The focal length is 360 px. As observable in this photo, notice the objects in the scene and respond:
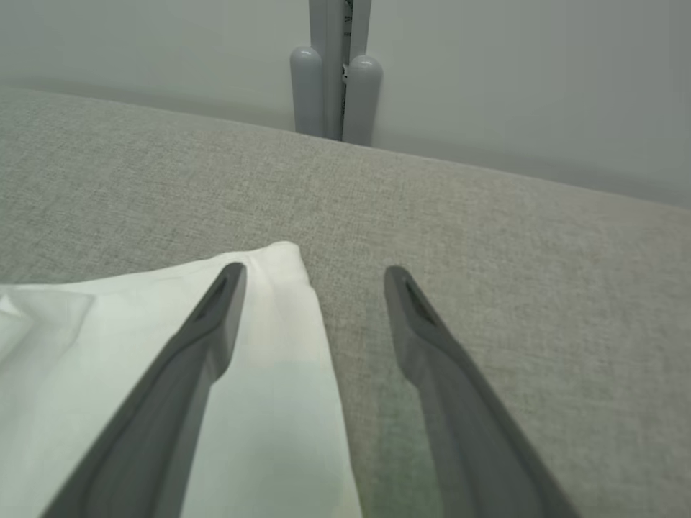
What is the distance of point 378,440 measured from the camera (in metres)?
0.11

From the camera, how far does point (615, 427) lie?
0.390ft

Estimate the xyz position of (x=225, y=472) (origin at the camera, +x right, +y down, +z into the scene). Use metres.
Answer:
(-0.036, 0.063, 0.102)

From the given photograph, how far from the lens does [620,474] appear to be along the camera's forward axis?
113 millimetres

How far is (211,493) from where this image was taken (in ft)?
0.33

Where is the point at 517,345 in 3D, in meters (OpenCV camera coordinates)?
(0.063, 0.032, 0.133)

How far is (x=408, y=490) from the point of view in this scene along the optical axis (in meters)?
0.11

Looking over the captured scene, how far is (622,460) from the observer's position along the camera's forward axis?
0.376ft

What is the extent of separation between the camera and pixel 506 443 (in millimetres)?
60

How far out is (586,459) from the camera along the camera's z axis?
113mm

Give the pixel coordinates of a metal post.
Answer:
[335,86]
